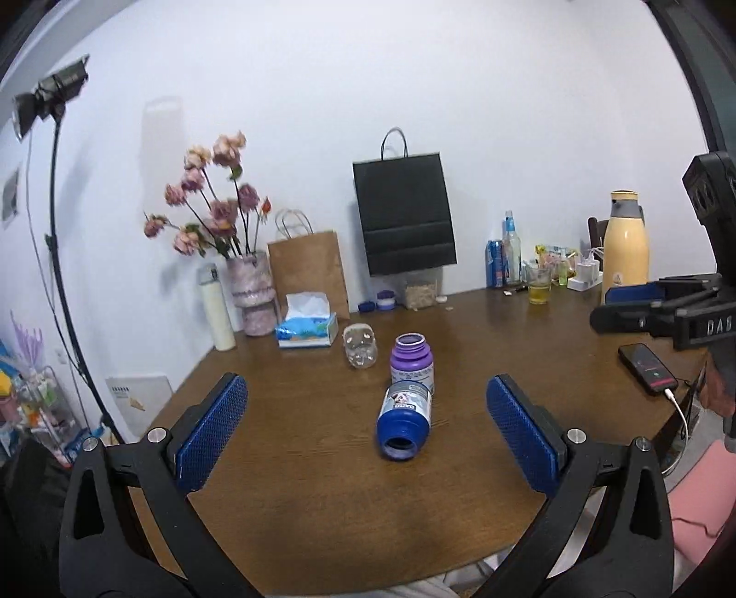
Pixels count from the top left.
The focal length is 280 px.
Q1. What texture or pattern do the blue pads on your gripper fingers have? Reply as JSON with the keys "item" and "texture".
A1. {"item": "blue gripper pads", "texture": "fine grid of small bumps"}

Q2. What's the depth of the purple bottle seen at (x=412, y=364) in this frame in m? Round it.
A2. It's roughly 0.37 metres from the lens.

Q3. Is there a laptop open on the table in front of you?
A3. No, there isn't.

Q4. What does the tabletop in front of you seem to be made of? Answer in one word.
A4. Wood

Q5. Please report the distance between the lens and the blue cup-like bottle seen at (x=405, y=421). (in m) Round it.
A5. Its depth is about 0.28 metres.

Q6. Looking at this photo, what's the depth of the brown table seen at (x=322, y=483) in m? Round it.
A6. The brown table seen at (x=322, y=483) sits about 0.27 metres away.

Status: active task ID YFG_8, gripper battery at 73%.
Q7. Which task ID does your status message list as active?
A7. YFG_8

